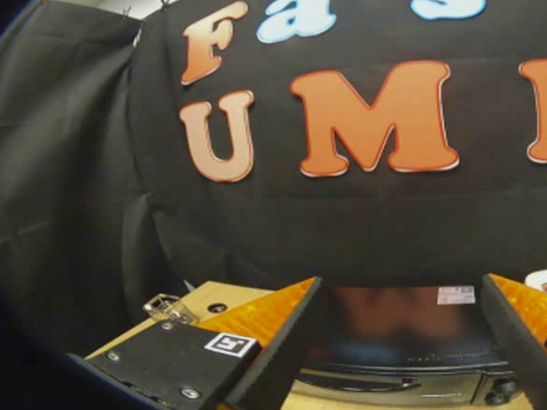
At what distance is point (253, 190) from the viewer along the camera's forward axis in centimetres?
92.0

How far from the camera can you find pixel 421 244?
698mm

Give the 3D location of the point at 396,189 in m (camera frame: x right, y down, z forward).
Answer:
(0.294, -0.041, 0.692)

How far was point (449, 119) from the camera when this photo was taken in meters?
0.585

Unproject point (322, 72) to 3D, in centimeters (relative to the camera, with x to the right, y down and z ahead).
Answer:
(10.3, -38.8, 72.0)

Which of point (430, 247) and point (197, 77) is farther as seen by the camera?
point (197, 77)

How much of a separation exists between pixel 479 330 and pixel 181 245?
3.512 feet

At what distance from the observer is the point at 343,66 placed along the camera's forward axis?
0.694m

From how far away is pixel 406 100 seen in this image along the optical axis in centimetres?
62.3

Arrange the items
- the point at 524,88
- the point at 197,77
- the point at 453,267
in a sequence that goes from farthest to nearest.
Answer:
the point at 197,77, the point at 453,267, the point at 524,88

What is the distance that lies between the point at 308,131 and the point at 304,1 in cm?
45.4

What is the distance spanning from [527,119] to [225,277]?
3.623ft

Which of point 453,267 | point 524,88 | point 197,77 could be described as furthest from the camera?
point 197,77

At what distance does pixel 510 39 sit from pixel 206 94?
2.988ft

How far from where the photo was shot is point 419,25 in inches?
22.49

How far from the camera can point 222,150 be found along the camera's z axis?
95.5 cm

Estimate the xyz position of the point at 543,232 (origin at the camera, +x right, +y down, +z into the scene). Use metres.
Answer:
(0.637, 0.100, 0.530)

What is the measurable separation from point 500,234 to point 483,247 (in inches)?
2.30

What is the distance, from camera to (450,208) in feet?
2.086

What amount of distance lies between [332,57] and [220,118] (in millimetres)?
407

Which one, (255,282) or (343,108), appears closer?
(343,108)

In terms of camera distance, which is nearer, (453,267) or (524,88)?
(524,88)

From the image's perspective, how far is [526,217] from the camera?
1.786 feet
